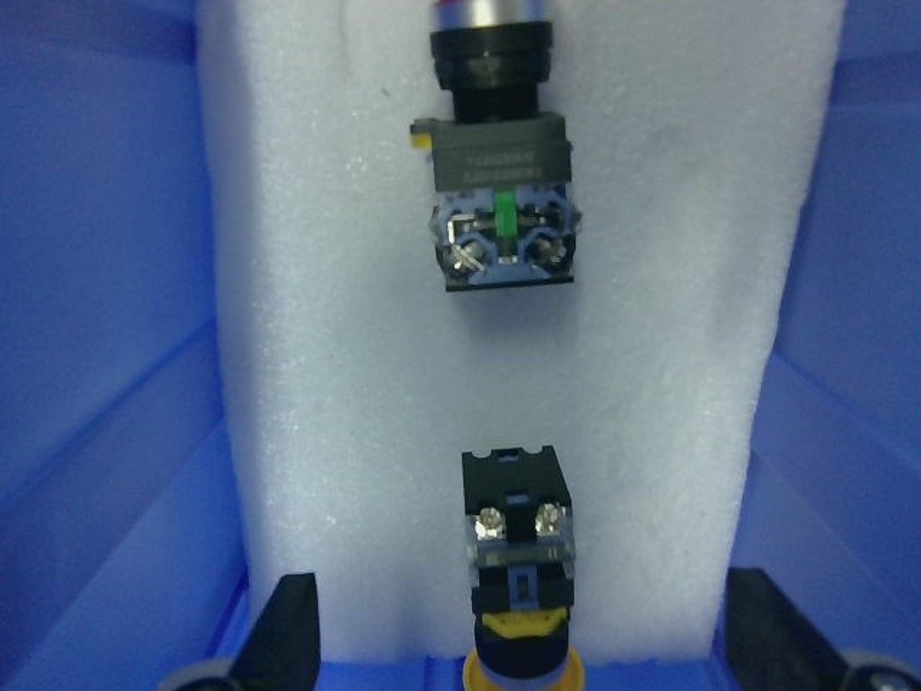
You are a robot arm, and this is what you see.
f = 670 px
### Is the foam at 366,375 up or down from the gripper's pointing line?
up

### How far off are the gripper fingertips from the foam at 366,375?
7.7cm

